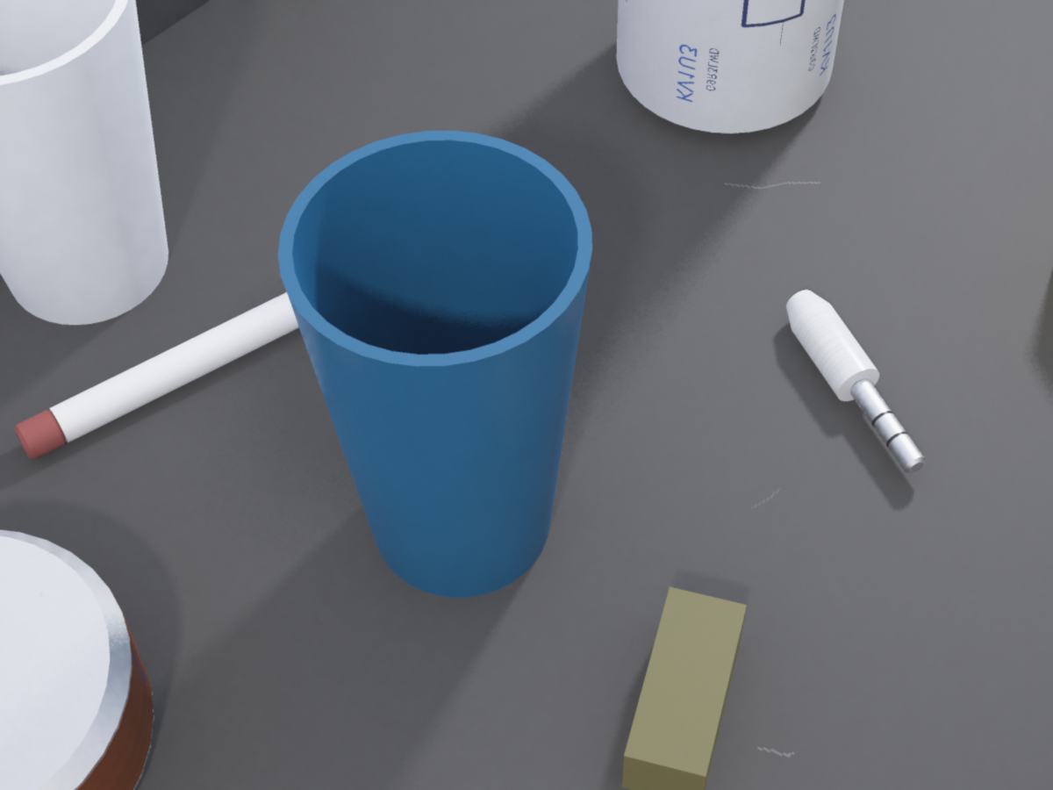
- the plug seen at <848, 371> depth from viewpoint: 18.2 in
- point <492, 580> to the cup seen at <440, 286> dist: 3.0 in
- dist the plug seen at <848, 371> to point <183, 618>: 7.4 in
- distance from the block seen at <684, 693> to the pen seen at <155, 377>: 6.8 in
- depth to point <777, 590>: 17.2 in
- depth order point <151, 292> vs the block seen at <684, 693> - farther: point <151, 292>
- point <432, 424> z-depth: 14.3 in
